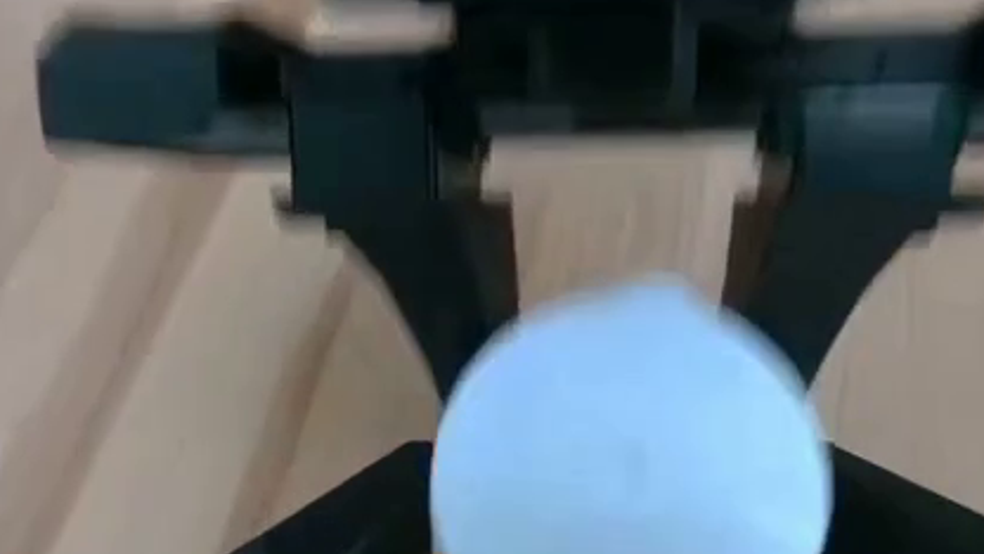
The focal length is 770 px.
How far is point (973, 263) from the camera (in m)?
0.236
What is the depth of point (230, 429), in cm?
19.9
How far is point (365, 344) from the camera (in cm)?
21.2
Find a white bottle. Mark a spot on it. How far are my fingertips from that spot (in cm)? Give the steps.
Where the fingertips would meet: at (609, 467), depth ≈ 10.9 cm
White bottle: at (635, 472), depth ≈ 7.2 cm
Ahead = object depth - fingertip depth = 7.2 - 10.9 = -3.7 cm
Right of the fingertips ≈ -0.1 cm
Down from the fingertips ≈ -0.6 cm
Distance = sqrt(ahead^2 + right^2 + down^2) = sqrt((-3.7)^2 + (-0.1)^2 + (-0.6)^2) = 3.7 cm
